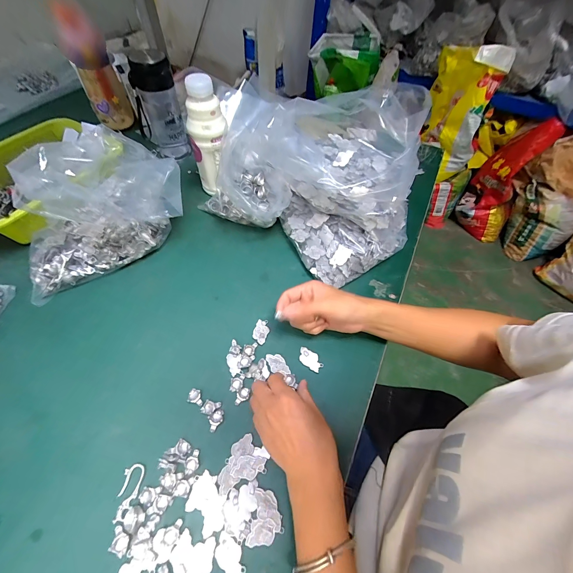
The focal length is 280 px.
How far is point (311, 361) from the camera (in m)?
0.380
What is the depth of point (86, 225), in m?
0.356
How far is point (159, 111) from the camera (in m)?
0.527
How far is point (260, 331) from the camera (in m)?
0.400
